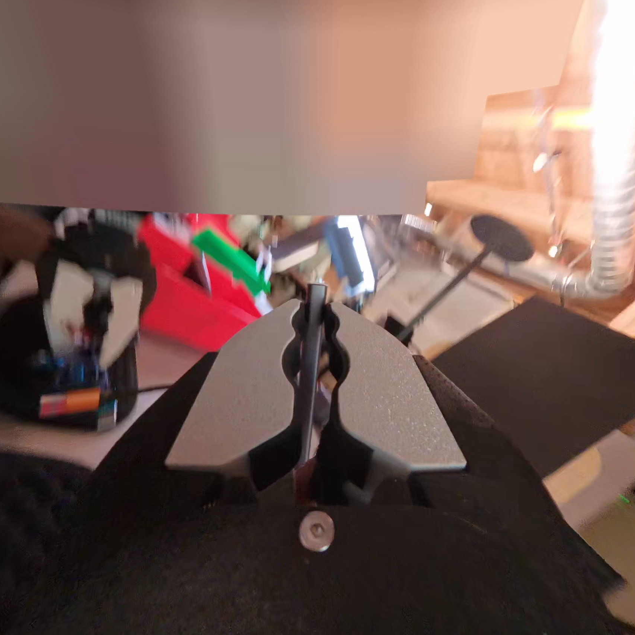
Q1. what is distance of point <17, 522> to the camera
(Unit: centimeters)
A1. approximately 17.3 cm

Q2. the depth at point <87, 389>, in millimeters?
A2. approximately 244 mm

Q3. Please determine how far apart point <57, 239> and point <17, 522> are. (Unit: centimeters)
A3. approximately 22.0 cm

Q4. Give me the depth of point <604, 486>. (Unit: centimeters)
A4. approximately 490.9 cm

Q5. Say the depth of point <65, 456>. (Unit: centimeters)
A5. approximately 23.8 cm

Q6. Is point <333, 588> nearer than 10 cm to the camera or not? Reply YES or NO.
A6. YES

